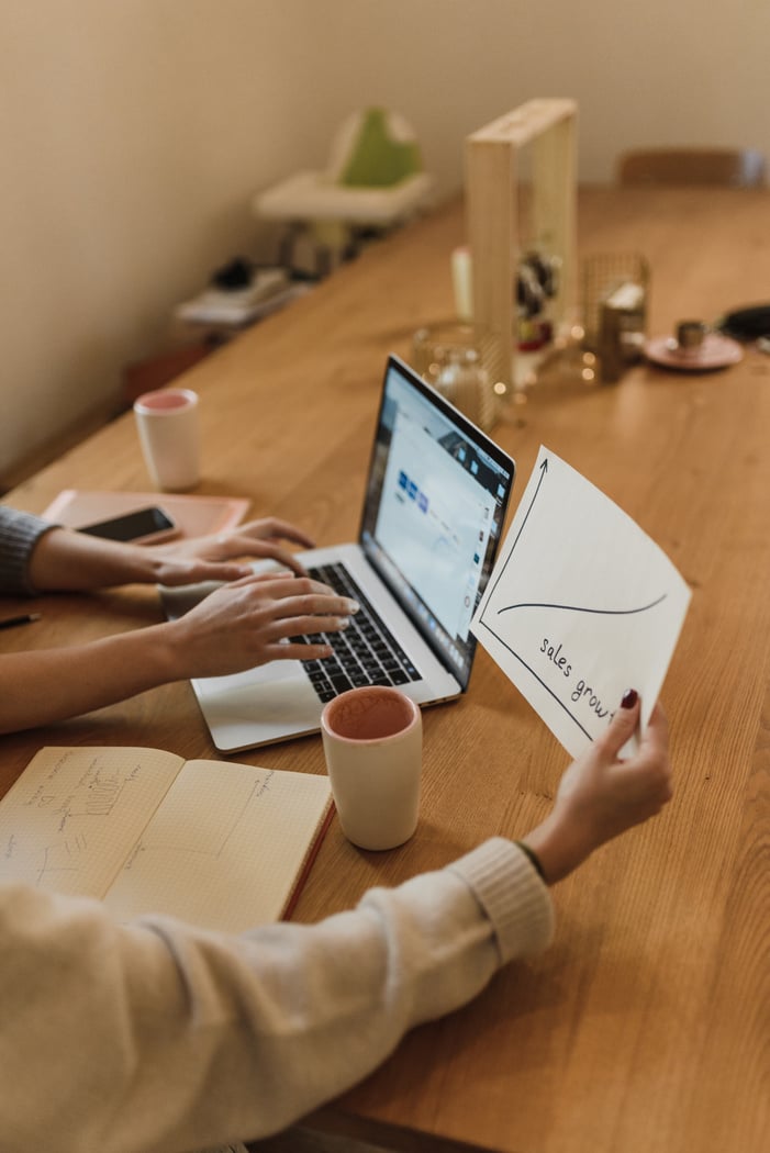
Of the pink notebook at (171, 503) and the notebook page at (223, 847), which lies nearer to the camera? -> The notebook page.
The white paper at (580, 605) — how wide is it in reality? -> 5.3 inches.
the depth at the white ceramic mug at (374, 763)? -> 38.9 inches.
